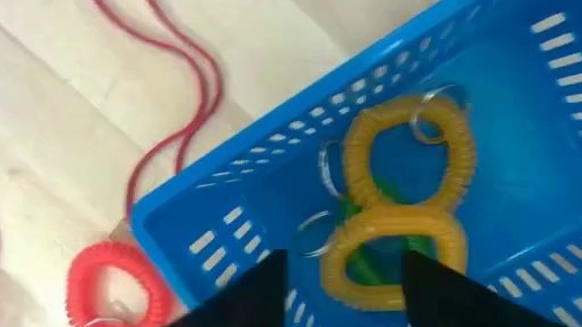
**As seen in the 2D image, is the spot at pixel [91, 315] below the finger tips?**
Yes.

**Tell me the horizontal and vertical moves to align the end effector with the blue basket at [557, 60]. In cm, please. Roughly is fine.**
Roughly 8 centimeters to the right and 6 centimeters up.

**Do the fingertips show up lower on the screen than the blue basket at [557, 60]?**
Yes.

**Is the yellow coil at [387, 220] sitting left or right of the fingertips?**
Right, that's it.

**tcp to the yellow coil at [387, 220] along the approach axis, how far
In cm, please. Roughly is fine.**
2 centimeters ahead.

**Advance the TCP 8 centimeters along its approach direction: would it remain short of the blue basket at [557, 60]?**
no

